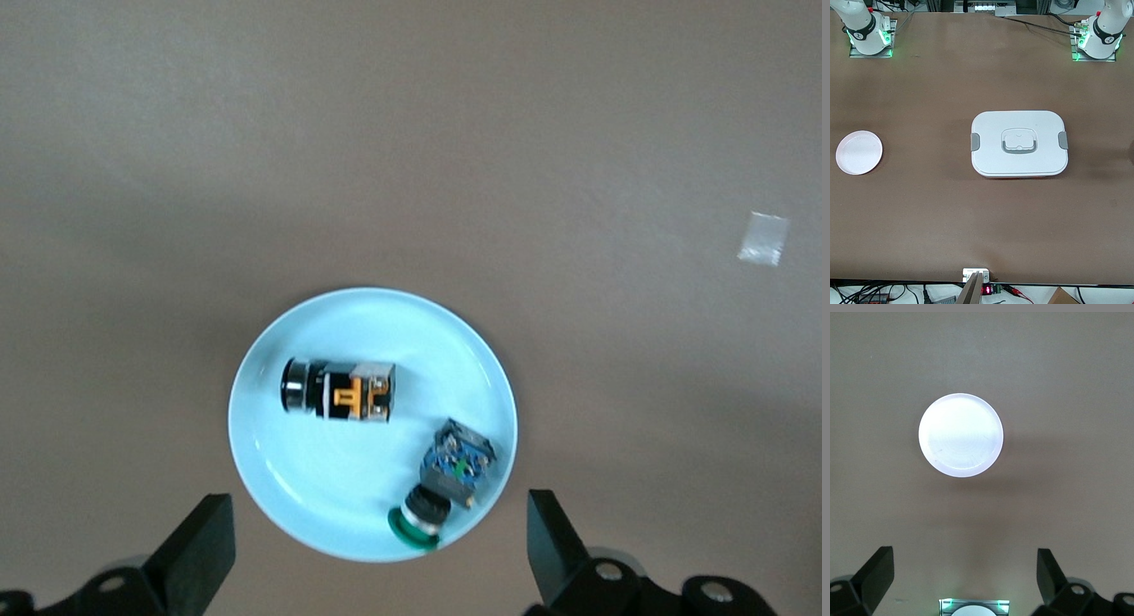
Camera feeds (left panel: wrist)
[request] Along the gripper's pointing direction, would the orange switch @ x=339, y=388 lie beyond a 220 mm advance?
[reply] no
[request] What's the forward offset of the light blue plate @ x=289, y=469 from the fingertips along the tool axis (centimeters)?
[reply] Roughly 16.9 cm.
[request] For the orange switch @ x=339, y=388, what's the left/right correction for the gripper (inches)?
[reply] Roughly 1.4 in left.
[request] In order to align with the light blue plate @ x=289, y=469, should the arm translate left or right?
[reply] Left, I think.
